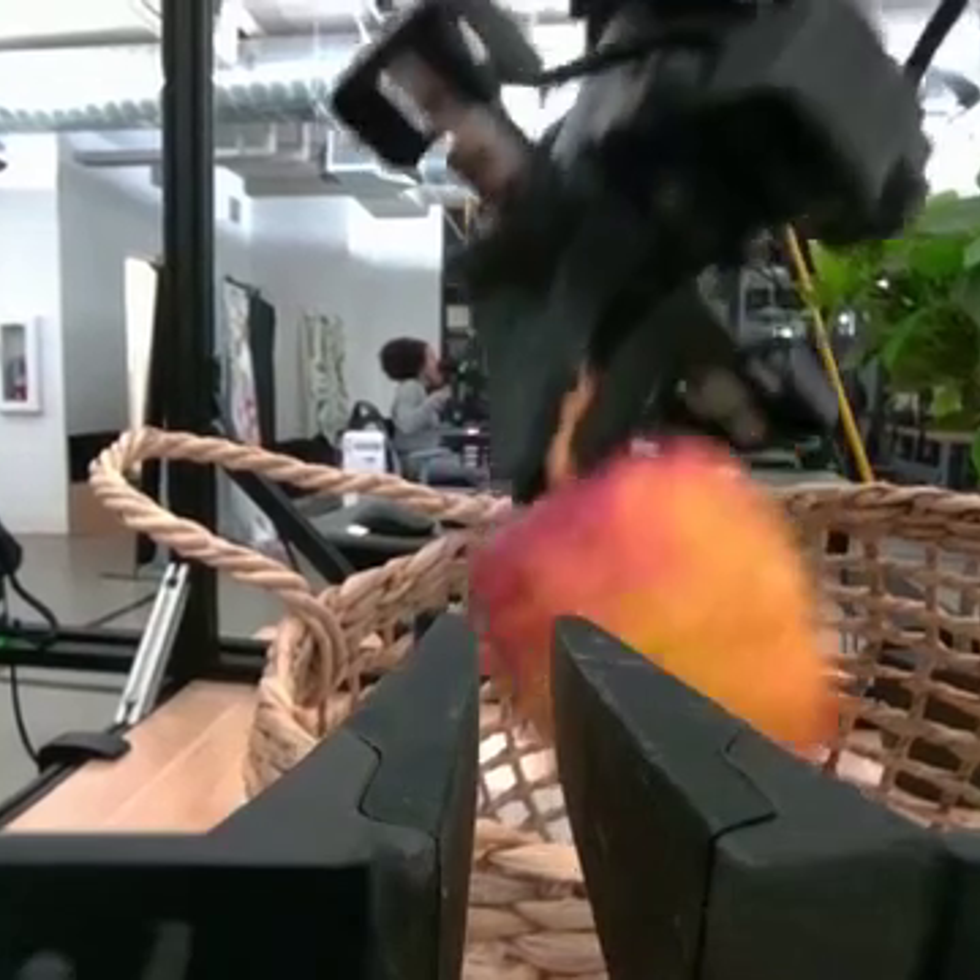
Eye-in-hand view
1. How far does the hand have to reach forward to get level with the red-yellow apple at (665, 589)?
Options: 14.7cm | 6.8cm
6.8cm
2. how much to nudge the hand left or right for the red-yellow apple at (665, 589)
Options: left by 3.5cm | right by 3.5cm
right by 3.5cm
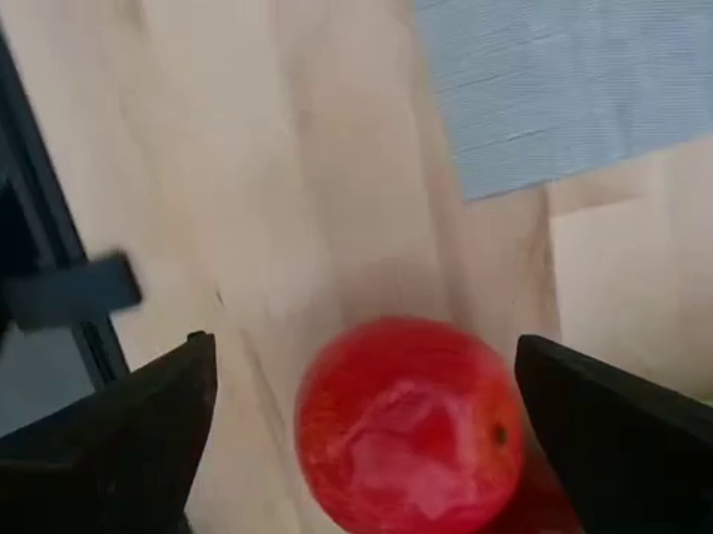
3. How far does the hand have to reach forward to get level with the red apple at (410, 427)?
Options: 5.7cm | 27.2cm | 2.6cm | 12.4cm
2.6cm
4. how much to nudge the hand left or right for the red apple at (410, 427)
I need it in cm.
right by 1.4cm
